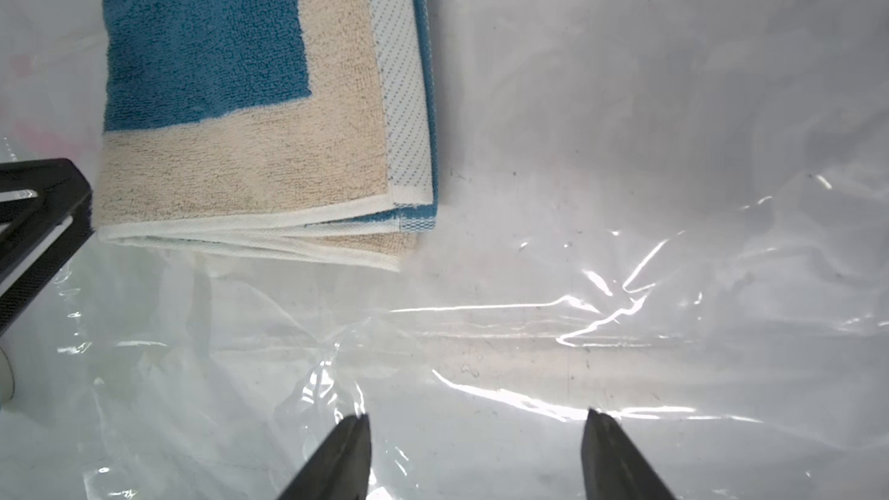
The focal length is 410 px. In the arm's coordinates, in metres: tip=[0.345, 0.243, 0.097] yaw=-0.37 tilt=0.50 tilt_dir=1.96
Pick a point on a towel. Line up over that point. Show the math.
Towel: at (269, 140)
Going straight down, the gripper lands at: (551, 318)
Gap right in the picture ≈ -0.119 m
Gap up in the picture ≈ 0.068 m
Picture right, in the arm's axes = (cos(yaw), sin(yaw)) = (cos(-0.37), sin(-0.37)) = (0.932, -0.362)
Picture up, in the arm's axes = (-sin(yaw), cos(yaw)) = (0.362, 0.932)
Move = gap right * picture right + gap up * picture up = -0.119 * (0.932, -0.362) + 0.068 * (0.362, 0.932) = (-0.086, 0.106) m
Goal = tip + move = (0.345, 0.243) + (-0.086, 0.106) = (0.259, 0.349) m
Distance to move = sqrt((-0.086)^2 + 0.106^2) = 0.136 m
Lined up already (within 0.02 m)? 0.136 >= 0.02, so no
